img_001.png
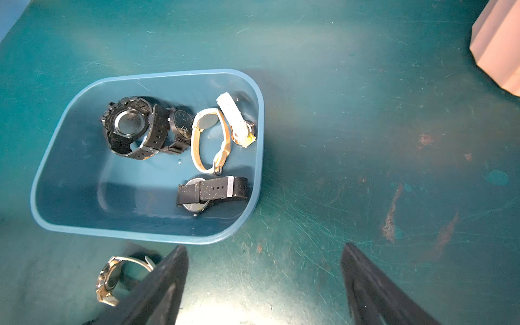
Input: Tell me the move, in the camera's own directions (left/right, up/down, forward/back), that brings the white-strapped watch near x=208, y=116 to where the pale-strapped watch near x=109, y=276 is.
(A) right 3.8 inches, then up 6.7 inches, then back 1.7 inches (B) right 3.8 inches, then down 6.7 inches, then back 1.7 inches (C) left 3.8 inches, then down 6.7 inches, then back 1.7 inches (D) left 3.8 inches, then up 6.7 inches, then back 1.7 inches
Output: C
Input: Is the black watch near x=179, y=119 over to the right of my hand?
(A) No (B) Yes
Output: A
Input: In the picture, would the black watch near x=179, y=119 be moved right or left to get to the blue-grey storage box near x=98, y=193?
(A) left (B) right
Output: A
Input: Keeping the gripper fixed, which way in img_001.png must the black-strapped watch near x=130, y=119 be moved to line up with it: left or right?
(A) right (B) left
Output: A
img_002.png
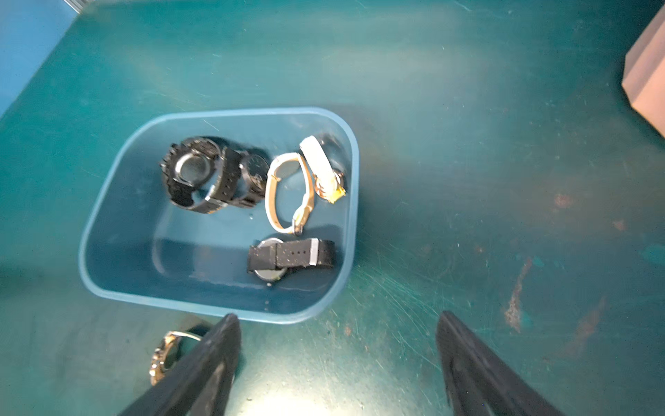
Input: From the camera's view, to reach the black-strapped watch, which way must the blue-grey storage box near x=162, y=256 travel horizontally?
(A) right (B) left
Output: A
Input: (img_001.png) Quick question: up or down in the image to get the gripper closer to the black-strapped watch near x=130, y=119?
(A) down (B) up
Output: B
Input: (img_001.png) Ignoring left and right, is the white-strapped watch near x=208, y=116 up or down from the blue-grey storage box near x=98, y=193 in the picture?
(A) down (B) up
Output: B
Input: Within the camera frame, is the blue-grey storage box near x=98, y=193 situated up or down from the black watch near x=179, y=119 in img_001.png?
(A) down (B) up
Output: A
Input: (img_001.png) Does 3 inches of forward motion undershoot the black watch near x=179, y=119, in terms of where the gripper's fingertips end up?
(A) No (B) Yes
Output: B
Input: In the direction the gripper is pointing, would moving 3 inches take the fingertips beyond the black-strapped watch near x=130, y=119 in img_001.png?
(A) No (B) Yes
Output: A
